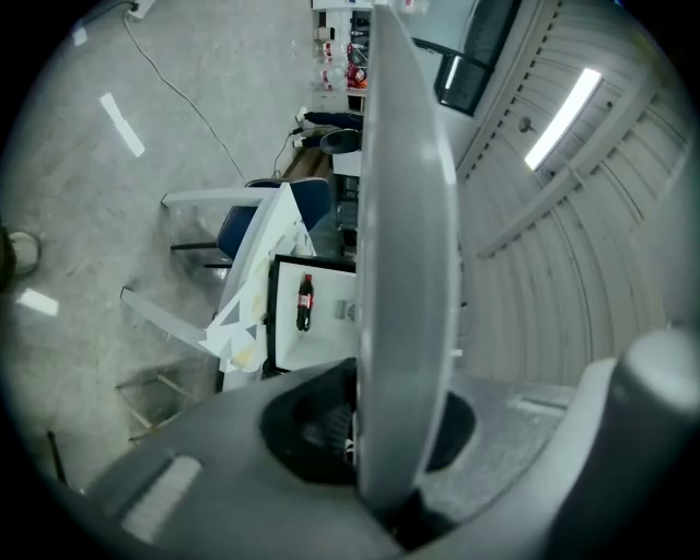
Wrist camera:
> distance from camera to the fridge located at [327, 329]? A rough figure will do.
31 inches
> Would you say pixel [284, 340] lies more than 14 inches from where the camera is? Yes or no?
yes
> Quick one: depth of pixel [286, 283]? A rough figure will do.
23 inches
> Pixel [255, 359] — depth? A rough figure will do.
20 inches
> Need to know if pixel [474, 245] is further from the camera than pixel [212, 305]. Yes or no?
yes
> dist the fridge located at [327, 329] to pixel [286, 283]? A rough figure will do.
13 inches
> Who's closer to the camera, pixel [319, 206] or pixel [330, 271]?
pixel [330, 271]
